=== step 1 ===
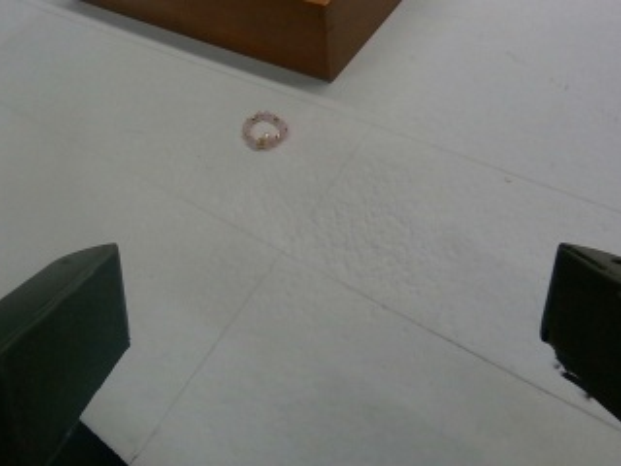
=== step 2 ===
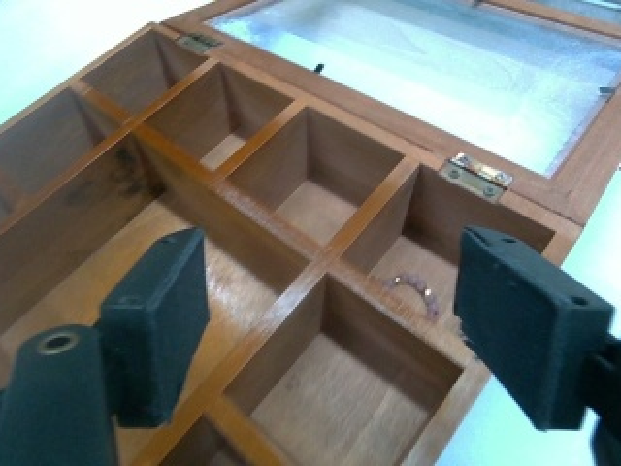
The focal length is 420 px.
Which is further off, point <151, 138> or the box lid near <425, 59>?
The box lid near <425, 59>.
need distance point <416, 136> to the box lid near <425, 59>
0.14 metres.
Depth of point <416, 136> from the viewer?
0.19 metres.
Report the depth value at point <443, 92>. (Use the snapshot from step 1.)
0.25 metres.
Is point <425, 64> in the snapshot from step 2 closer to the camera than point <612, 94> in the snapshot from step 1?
No.
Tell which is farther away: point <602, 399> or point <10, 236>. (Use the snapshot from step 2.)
Point <10, 236>.
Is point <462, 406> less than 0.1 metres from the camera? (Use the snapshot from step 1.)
No.
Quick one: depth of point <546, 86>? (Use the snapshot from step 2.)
0.23 metres.
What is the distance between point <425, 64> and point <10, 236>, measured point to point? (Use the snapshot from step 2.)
0.27 metres.
